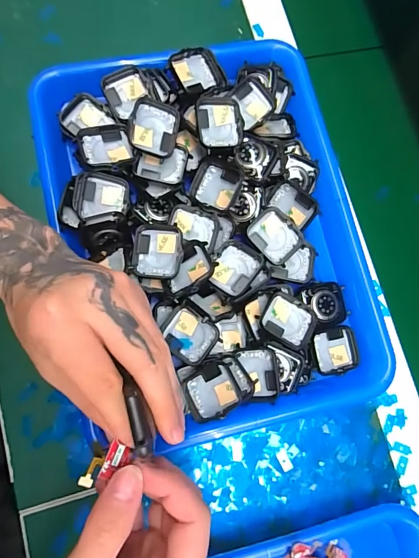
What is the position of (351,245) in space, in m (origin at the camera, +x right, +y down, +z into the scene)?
(0.124, -0.030, 0.318)

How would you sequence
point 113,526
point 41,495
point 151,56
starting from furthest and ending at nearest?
point 151,56
point 41,495
point 113,526

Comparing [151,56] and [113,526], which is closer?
[113,526]

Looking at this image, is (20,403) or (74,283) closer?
(74,283)

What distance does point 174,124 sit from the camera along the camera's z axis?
300mm

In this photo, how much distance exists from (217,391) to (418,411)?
18.1 centimetres

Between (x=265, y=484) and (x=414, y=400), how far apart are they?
0.488 feet

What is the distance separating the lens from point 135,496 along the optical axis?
18.3cm

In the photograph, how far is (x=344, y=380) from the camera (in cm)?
30.0

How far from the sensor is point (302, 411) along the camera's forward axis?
0.939 feet

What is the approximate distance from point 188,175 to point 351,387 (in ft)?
0.727

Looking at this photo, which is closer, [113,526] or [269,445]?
[113,526]

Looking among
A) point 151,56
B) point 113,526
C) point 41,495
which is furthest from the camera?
point 151,56

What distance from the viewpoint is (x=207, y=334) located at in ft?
0.955

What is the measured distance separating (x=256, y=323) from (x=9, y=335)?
8.09 inches

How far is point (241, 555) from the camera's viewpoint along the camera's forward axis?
264 millimetres

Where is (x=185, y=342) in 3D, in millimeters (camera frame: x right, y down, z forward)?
(-19, 51, 292)

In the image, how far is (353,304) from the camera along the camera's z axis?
31.8cm

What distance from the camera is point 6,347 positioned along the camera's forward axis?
0.301 m

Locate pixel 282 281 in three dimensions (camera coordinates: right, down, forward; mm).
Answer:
(62, 2, 309)

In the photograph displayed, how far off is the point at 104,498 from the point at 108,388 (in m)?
0.055

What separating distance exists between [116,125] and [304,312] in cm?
21.8

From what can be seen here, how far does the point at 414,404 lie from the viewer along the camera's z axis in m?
0.318
